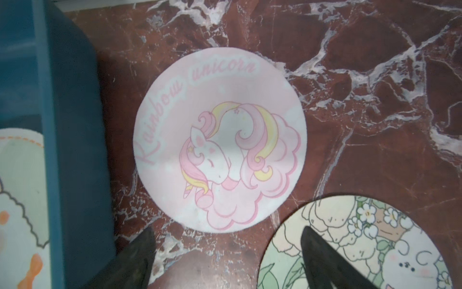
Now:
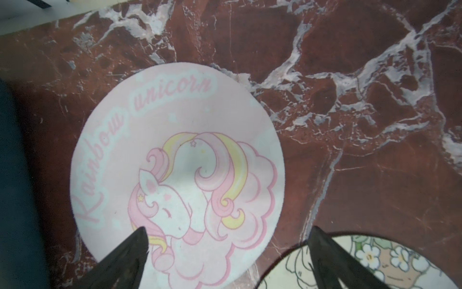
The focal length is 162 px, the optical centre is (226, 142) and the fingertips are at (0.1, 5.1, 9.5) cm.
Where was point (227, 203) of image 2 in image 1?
[259, 160]
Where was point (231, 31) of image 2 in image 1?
[273, 29]
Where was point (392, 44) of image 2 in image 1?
[397, 54]
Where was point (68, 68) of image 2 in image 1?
[140, 41]
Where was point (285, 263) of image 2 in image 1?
[301, 212]
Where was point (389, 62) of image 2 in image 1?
[394, 67]
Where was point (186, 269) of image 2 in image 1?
[222, 208]
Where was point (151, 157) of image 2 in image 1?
[202, 118]
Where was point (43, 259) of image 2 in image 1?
[109, 186]
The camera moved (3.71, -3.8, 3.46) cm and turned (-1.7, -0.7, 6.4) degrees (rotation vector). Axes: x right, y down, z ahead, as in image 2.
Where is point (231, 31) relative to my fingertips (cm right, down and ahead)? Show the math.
Same point in image 1: (273, 29)
Lens distortion: small
Corrected for the turn = (273, 29) rotated by (1.7, 0.7, -6.4) degrees = (263, 17)
Shift in x = 263 - 231 = 32 px
Pixels from centre = 263 - 226 = 37 px
Depth = (focal length × move right - pixels from centre × move ahead) / shift = (162 × 3.71 - 37 × 3.46) / 32 = (601.02 - 128.02) / 32 = 473 / 32 = 14.8 cm
Right of the camera ≈ 0.4 cm
Down from the camera ≈ -9.4 cm
Offset = (right, down, depth) - fingertips = (0.4, -9.4, 14.8) - (0.1, 5.1, 9.5) = (0.3, -14.5, 5.3) cm
Between the fingers? no
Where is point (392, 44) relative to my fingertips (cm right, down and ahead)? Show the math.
Same point in image 1: (397, 54)
Lens distortion: small
Corrected for the turn = (397, 54) rotated by (1.7, 0.7, -6.4) degrees = (393, 27)
Shift in y = 27 - 44 = -17 px
Pixels from centre = 27 - 142 = -115 px
Depth = (focal length × move down - pixels from centre × move ahead) / shift = (162 × (-3.8) - (-115) × 3.46) / (-17) = (-615.6 - (-397.9)) / (-17) = -217.7 / (-17) = 12.8 cm
Right of the camera ≈ 13.1 cm
Down from the camera ≈ -7.2 cm
Offset = (right, down, depth) - fingertips = (13.1, -7.2, 12.8) - (0.1, 5.1, 9.5) = (13.0, -12.3, 3.3) cm
Between the fingers? no
